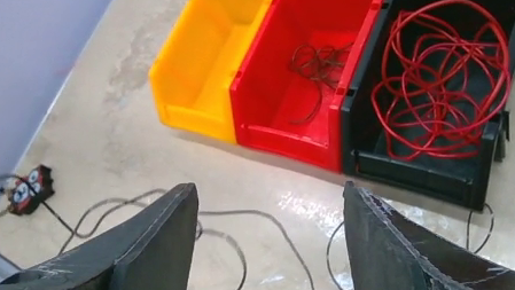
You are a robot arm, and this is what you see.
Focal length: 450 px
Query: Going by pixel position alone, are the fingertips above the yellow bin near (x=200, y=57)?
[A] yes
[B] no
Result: [B]
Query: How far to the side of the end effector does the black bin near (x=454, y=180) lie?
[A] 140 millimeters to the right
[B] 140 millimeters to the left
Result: [A]
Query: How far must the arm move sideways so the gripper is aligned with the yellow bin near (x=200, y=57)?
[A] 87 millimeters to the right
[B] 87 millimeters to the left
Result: [B]
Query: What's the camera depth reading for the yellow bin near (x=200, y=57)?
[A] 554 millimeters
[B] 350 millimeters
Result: [A]
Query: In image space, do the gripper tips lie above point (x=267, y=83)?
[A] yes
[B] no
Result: [B]
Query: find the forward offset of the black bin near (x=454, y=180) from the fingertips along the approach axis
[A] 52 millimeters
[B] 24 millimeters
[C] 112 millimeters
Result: [C]
